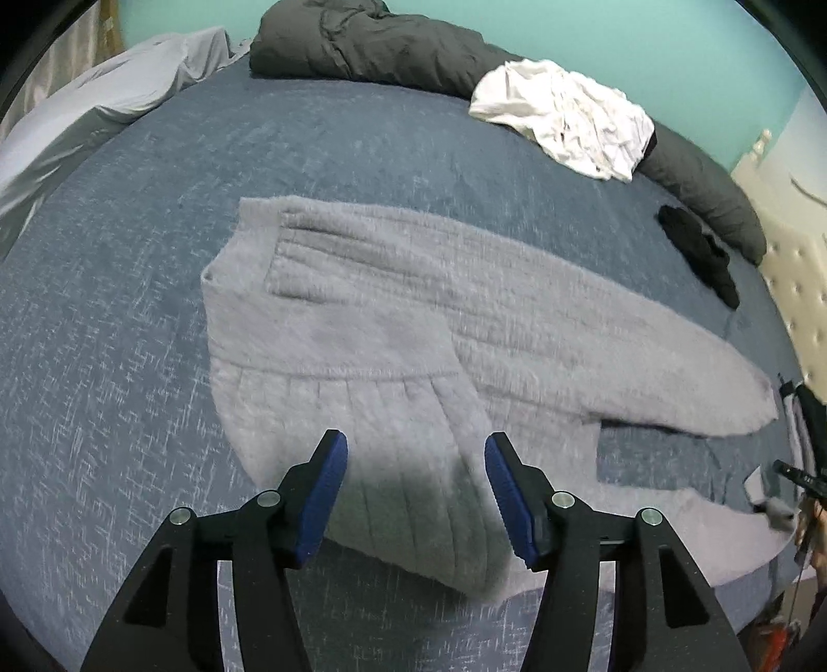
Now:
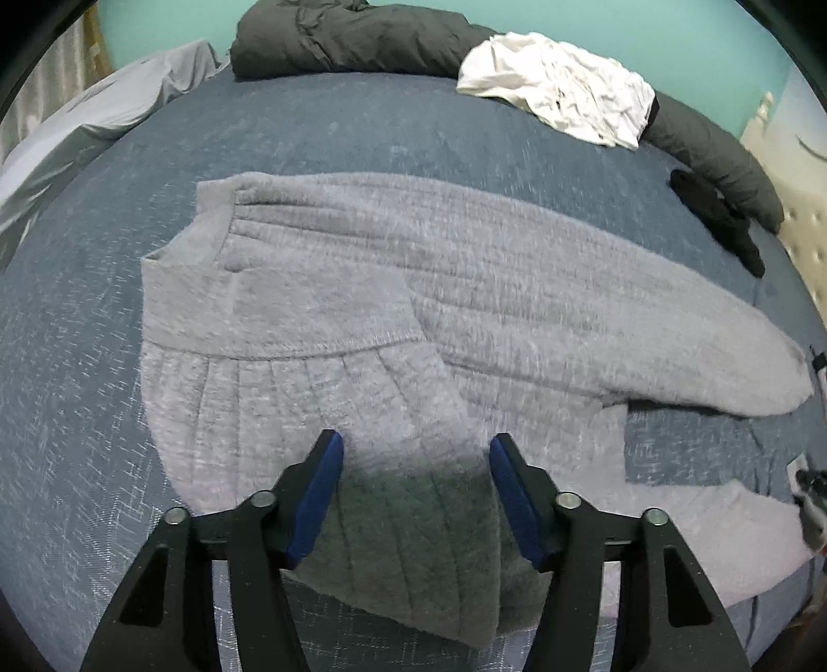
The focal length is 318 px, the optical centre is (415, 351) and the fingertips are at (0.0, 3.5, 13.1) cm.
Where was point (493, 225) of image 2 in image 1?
[504, 267]
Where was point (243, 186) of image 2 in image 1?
[288, 210]
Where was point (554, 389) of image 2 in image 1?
[548, 410]
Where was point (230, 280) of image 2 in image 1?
[305, 311]
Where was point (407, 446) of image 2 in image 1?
[448, 451]
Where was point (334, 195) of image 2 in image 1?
[375, 231]
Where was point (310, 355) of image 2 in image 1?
[380, 378]
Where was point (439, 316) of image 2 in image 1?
[470, 353]
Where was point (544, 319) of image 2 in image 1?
[542, 354]
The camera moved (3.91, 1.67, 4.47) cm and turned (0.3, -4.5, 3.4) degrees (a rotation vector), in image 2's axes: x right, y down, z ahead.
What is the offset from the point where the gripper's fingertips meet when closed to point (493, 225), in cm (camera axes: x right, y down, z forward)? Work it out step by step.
Match in image 1: (504, 267)
Lens distortion: too large to triangulate
Estimated depth ≈ 22.5 cm
Right of the camera ≈ 6.0 cm
Down from the camera ≈ -9.7 cm
From the fingertips = (right, down, depth) − fingertips = (6.0, -9.7, 22.5) − (0.0, 3.5, 13.1) = (6.0, -13.2, 9.4) cm
Between the fingers? no
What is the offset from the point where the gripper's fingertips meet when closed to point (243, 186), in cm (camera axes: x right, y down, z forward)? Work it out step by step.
Match in image 1: (288, 210)
Lens distortion: too large to triangulate
Estimated depth ≈ 19.3 cm
Right of the camera ≈ -13.2 cm
Down from the camera ≈ -12.6 cm
From the fingertips = (right, down, depth) − fingertips = (-13.2, -12.6, 19.3) − (0.0, 3.5, 13.1) = (-13.2, -16.1, 6.2) cm
Between the fingers? no
